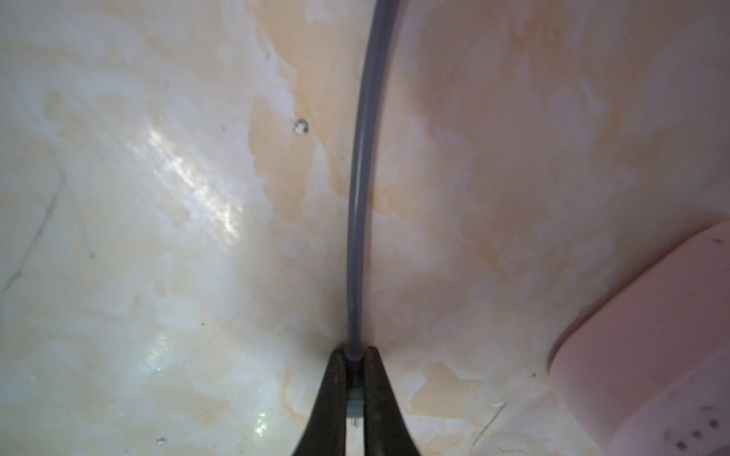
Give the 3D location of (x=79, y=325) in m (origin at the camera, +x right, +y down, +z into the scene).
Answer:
(-0.082, 0.029, 0.075)

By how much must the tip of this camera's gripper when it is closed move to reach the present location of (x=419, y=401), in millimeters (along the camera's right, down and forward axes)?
(26, 22, 14)

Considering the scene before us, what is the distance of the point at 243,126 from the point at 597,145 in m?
0.101

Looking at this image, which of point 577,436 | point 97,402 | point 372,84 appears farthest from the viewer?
point 577,436

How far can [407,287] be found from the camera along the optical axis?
0.086 m

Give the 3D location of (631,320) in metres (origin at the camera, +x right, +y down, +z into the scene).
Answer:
(0.102, 0.035, 0.094)

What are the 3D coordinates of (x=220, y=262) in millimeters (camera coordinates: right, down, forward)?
(-39, 12, 74)

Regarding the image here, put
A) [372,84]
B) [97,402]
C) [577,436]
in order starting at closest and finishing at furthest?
1. [372,84]
2. [97,402]
3. [577,436]

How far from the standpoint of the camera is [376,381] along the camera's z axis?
75mm

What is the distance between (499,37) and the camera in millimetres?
62

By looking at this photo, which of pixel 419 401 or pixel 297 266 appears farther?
pixel 419 401

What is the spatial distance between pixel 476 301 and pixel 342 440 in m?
0.060

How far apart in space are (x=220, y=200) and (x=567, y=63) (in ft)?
0.319

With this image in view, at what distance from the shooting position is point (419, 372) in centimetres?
10.3

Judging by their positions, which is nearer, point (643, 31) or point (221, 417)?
point (643, 31)

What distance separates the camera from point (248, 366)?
0.090 m

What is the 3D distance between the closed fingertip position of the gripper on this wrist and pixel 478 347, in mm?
49

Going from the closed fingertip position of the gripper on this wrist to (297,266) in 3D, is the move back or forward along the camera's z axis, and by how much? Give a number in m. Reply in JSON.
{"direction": "back", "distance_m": 0.017}

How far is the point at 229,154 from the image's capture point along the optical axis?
0.064 m

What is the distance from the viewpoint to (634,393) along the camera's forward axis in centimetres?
8.4

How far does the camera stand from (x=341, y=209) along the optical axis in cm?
7.3

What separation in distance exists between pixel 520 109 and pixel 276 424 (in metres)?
0.134

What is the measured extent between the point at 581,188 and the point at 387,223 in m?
0.063

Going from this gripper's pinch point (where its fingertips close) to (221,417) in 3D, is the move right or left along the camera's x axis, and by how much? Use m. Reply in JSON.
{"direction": "left", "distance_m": 0.052}

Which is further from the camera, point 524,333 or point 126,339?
point 524,333

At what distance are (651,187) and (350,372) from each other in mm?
117

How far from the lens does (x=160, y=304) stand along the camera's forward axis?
7.6 centimetres
